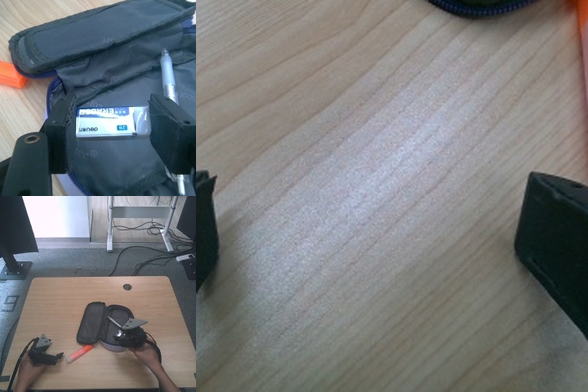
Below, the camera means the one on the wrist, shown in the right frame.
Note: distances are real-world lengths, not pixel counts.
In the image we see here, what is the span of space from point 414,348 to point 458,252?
29 millimetres

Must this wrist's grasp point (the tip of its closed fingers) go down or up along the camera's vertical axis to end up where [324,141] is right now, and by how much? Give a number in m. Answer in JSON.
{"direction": "up", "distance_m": 0.020}

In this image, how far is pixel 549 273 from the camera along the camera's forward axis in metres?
0.083

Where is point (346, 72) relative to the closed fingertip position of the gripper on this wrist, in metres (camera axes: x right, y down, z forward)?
(-0.011, -0.046, 0.014)

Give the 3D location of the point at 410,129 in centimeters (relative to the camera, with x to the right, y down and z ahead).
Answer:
(0.6, -2.2, 11.9)

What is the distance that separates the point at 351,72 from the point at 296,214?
0.057m

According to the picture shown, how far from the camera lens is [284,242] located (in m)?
0.098

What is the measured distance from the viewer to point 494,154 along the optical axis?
0.391 feet

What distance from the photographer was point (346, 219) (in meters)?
0.104

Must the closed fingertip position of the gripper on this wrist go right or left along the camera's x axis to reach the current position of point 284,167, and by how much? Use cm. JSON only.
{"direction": "left", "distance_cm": 2.8}

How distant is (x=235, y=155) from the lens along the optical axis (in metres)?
0.107

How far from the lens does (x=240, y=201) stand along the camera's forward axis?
0.101m

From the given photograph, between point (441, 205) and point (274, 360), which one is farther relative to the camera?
point (441, 205)

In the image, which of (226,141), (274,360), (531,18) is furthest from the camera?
(531,18)

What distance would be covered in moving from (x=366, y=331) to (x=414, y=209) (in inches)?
1.46

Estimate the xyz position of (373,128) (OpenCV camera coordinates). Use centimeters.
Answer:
(-0.7, -2.2, 11.8)

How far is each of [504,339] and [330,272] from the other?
48 mm

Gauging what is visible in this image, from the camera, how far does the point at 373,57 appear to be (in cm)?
13.0

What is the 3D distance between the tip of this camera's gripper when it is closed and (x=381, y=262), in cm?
2.0

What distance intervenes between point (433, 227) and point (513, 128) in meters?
0.046

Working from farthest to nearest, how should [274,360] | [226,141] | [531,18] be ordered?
[531,18] → [226,141] → [274,360]

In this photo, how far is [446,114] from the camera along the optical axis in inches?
4.86

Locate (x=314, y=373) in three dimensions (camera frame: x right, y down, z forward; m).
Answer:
(-0.019, 0.044, 0.086)

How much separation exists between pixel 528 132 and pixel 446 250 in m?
0.051

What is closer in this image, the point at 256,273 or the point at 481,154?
the point at 256,273

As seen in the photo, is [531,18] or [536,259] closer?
[536,259]

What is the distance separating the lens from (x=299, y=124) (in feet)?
0.376
